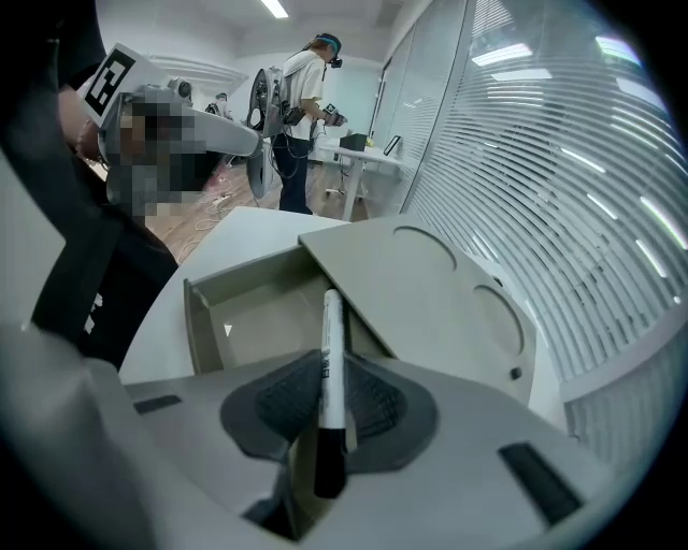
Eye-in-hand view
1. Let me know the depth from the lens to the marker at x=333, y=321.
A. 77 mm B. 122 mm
B
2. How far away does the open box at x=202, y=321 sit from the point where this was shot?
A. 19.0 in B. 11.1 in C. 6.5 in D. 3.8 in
D
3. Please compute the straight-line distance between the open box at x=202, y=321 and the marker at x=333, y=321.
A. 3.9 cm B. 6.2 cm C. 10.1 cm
C
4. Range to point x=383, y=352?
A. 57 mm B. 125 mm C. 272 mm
B
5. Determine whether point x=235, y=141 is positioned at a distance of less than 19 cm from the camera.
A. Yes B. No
A
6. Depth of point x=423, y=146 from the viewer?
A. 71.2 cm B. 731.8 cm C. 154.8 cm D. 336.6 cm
A
